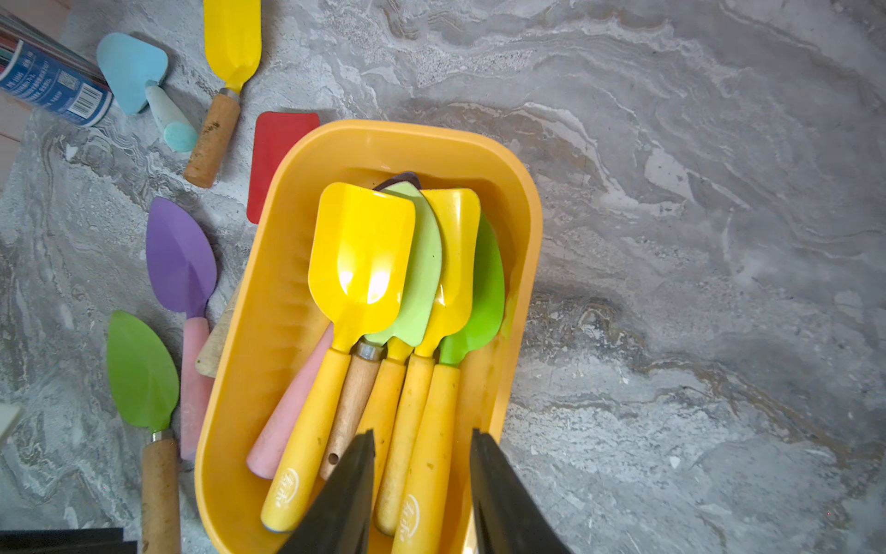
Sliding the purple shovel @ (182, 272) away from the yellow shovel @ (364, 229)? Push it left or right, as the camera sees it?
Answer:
Left
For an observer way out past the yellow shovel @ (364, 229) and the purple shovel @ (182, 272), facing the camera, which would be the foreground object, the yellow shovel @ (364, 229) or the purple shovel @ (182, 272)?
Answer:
The purple shovel
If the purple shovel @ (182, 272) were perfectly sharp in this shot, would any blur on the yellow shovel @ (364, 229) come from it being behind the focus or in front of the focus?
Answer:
In front of the focus
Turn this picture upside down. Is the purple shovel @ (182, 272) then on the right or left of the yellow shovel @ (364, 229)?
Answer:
Right
